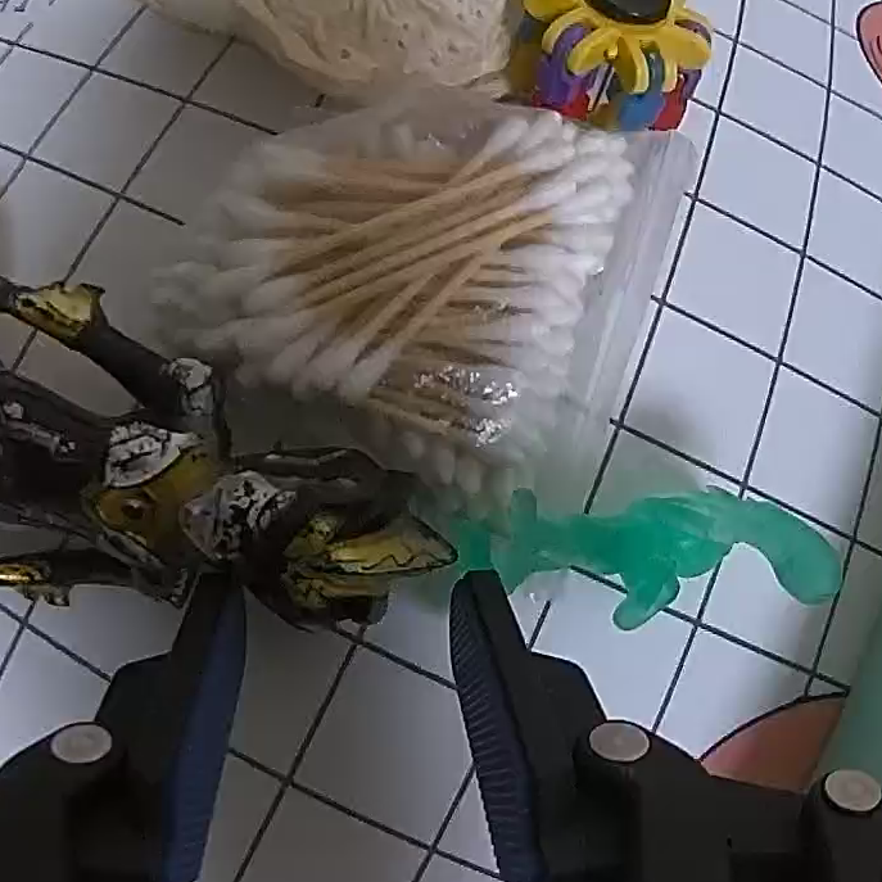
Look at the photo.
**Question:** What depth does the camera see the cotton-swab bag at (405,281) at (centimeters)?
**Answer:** 14 cm.

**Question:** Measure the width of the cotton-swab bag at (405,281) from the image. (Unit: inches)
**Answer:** Looks like 3 in.

